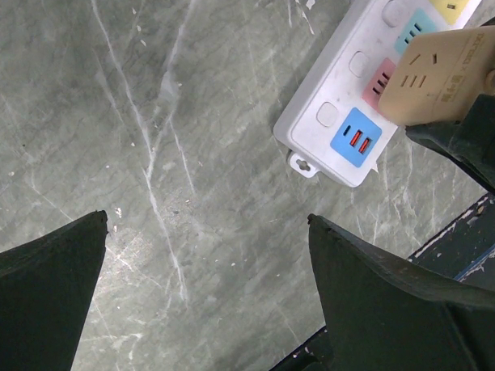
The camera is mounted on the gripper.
Suppose the gripper grabbed at its current spot and missed the power strip at (x=332, y=128); from the camera's view, was the miss to the left or right of the power strip at (x=332, y=128)?
Answer: Left.
Excluding the object nearer the right edge of the view, which one remains, the power strip at (x=332, y=128) or the plug at (x=465, y=63)?
Answer: The power strip.
Starting from the centre of the picture, which direction leads away from the plug at (x=465, y=63), left or right?
Answer: Left.
